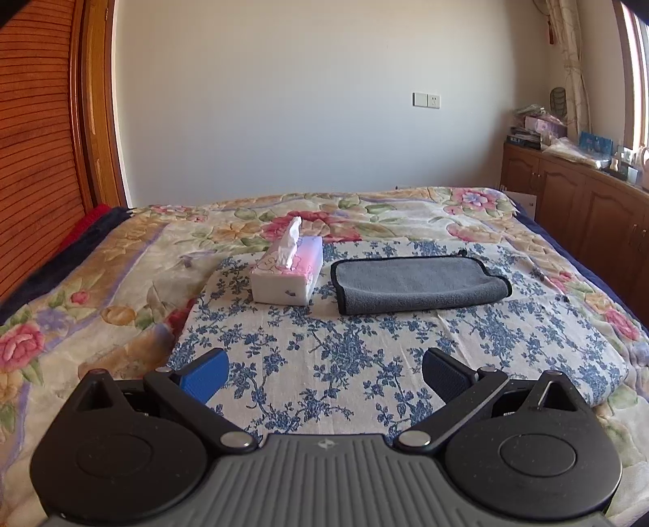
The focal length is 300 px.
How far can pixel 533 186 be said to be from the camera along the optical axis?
4.658 feet

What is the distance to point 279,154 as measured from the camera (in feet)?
5.421

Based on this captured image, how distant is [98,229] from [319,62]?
1.429m

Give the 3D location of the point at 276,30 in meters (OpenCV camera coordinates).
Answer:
(-0.290, -1.418, 1.252)

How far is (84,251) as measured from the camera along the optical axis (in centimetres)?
59.7

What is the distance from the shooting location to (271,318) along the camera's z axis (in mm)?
441

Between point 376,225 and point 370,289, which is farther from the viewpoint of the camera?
point 376,225

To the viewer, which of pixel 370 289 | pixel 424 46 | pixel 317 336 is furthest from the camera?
pixel 424 46

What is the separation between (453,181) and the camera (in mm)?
1771

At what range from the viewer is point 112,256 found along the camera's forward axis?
1.995 ft

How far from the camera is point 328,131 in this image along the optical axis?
159.8 centimetres

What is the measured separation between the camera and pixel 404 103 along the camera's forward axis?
152.2cm

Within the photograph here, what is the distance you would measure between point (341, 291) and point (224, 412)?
24.4 centimetres

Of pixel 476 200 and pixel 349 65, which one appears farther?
pixel 349 65

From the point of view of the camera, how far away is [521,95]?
4.724 ft

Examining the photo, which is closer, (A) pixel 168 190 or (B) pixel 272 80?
(B) pixel 272 80

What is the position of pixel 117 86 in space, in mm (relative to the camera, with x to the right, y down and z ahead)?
(-1340, -1248, 1270)

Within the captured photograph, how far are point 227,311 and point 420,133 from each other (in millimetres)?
1657

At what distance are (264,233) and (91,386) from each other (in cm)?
75.5

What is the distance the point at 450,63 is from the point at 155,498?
2.069 metres

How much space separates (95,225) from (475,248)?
1060mm

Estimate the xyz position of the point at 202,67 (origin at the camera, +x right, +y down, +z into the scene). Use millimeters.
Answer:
(-726, -1246, 1320)

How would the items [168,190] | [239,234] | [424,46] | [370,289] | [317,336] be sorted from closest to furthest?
[317,336]
[370,289]
[239,234]
[424,46]
[168,190]
